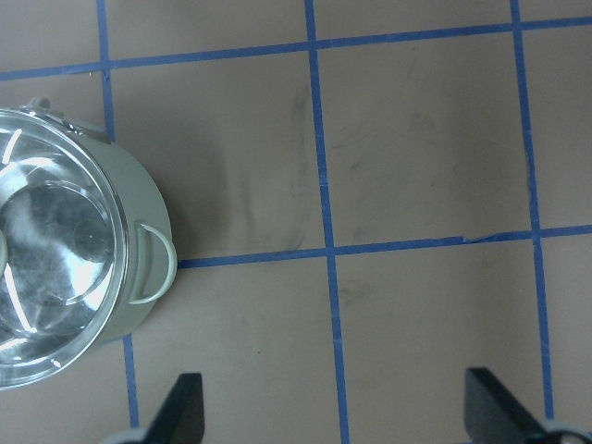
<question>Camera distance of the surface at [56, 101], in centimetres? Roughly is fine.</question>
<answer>49 cm.</answer>
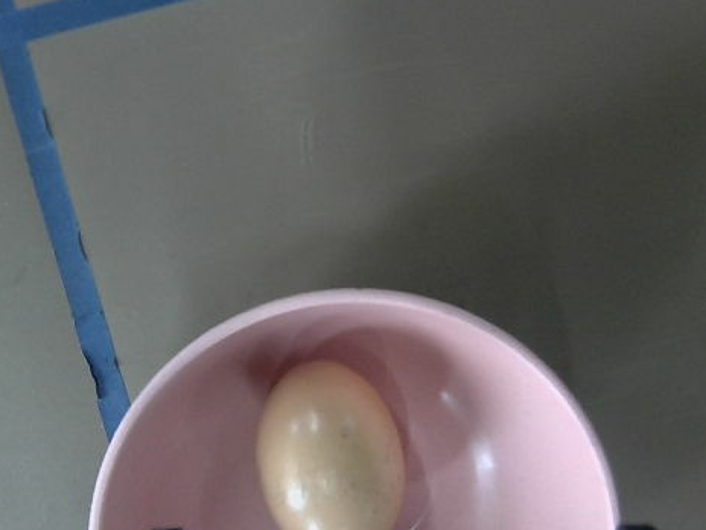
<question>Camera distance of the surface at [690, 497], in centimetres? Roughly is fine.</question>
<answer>23 cm.</answer>
